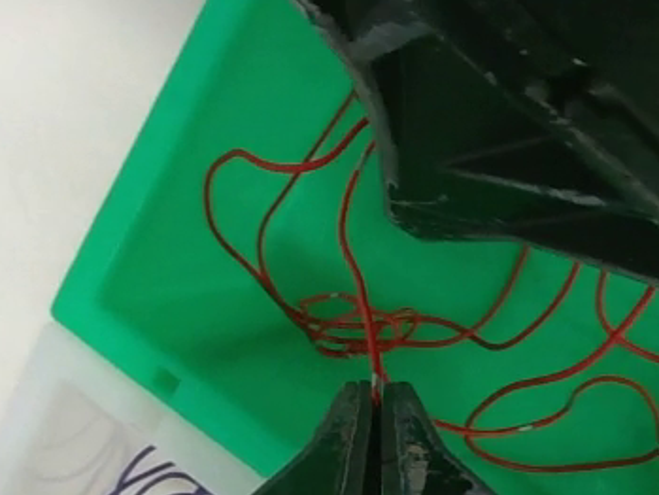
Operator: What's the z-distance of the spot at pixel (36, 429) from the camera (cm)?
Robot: 20.3 cm.
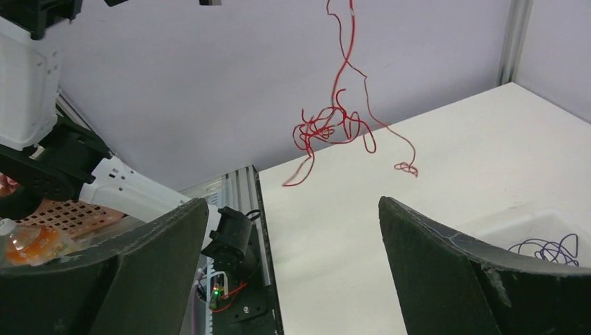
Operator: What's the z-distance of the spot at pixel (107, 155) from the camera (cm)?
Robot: 42.7 cm.
